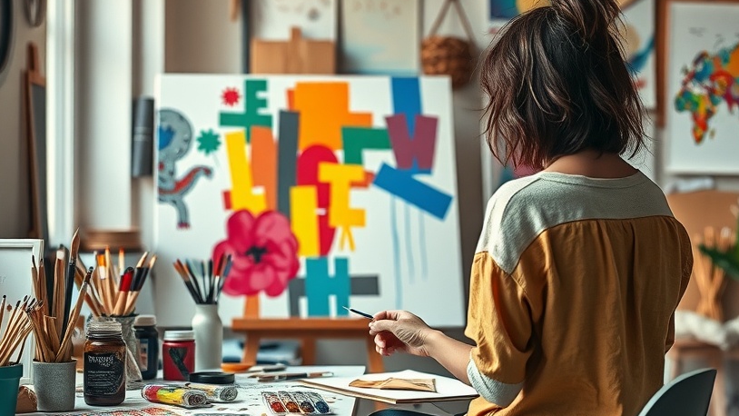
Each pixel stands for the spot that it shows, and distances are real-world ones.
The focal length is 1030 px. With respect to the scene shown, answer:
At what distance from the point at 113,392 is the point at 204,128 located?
200cm

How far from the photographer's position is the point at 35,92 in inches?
123

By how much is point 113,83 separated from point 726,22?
2481 millimetres

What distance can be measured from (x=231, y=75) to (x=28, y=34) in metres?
0.94

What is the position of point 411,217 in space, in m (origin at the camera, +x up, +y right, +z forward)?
(-0.03, 0.15, 3.74)

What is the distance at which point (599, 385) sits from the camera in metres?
1.59

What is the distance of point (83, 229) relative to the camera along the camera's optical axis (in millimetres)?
3903

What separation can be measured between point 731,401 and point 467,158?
4.79 feet

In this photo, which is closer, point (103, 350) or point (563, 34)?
point (563, 34)

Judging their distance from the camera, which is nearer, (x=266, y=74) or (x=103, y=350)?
(x=103, y=350)

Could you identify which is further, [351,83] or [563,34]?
[351,83]

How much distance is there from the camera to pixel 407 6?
13.9 ft

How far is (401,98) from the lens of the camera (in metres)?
3.86

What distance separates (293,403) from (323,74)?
7.80ft

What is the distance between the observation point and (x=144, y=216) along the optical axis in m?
4.08

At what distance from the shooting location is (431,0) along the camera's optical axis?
4.24 meters

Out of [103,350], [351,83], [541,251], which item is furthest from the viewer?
[351,83]

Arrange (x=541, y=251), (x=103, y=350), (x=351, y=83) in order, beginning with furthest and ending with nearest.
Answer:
(x=351, y=83), (x=103, y=350), (x=541, y=251)

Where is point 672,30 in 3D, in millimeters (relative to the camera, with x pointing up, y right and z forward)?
(726, 1238, 4210)

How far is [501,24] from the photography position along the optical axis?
13.7 ft

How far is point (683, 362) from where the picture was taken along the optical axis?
4.14 m

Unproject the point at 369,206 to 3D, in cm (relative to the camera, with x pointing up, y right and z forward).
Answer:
(1, 0, 374)

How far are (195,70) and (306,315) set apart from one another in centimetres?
123
